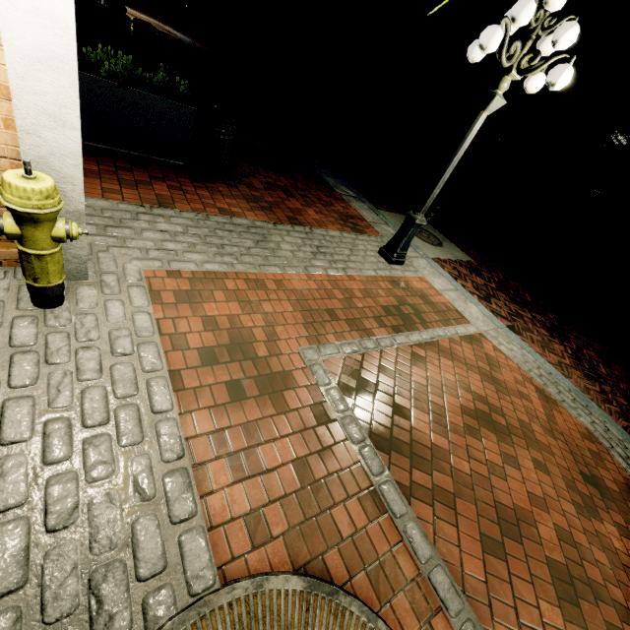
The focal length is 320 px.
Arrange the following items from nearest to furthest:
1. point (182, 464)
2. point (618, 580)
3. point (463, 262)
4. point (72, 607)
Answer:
1. point (72, 607)
2. point (182, 464)
3. point (618, 580)
4. point (463, 262)

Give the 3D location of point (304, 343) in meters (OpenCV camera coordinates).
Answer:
(-0.10, 0.28, 3.17)

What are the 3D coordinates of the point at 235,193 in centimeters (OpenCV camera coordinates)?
(-130, -199, 516)

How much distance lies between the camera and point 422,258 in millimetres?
6336

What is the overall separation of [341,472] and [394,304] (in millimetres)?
2714

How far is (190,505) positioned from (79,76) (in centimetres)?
501

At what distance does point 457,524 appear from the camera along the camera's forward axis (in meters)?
2.37

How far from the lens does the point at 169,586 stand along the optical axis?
4.96 feet

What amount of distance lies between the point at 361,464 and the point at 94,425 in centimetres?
183

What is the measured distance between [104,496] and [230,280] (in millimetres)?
2239

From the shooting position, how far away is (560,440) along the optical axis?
12.4ft

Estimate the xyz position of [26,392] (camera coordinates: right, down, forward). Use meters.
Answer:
(-1.72, 0.46, 1.87)

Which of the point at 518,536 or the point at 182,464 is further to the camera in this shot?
the point at 518,536

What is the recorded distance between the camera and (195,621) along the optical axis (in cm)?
145

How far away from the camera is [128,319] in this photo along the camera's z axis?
8.30ft

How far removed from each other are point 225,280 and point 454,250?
6.64 metres

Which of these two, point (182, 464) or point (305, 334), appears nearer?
point (182, 464)

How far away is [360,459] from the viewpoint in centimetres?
242

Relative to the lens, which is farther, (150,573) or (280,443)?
(280,443)

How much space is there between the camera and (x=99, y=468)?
68.6 inches

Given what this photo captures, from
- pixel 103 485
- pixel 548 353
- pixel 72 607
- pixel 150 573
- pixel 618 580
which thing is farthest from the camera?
pixel 548 353

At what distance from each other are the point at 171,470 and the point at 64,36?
244cm

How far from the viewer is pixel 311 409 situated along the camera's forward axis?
2611mm
